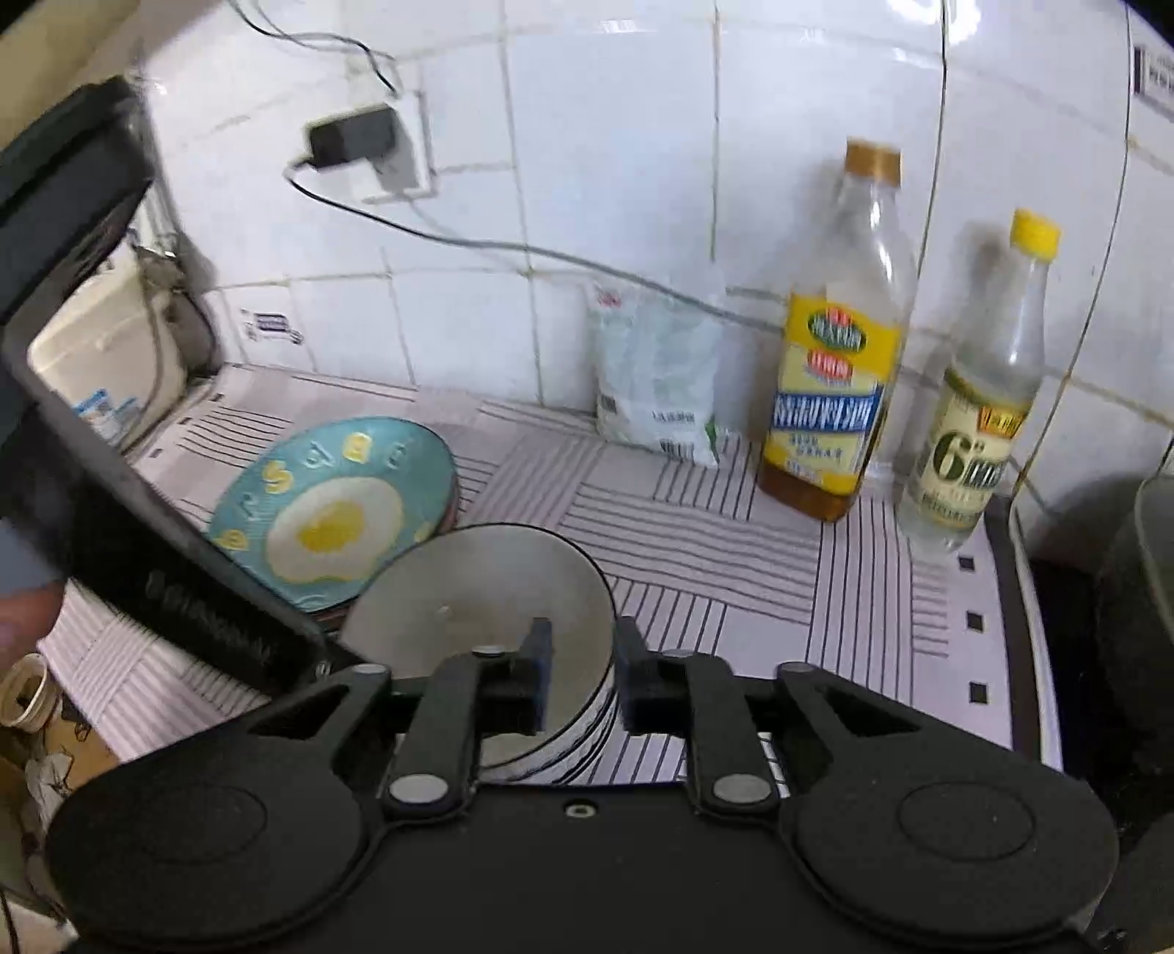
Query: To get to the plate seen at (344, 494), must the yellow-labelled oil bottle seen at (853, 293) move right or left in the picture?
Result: left
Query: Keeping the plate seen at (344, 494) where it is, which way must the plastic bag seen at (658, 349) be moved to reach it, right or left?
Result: left
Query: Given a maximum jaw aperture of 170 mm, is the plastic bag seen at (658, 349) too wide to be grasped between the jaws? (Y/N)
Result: N
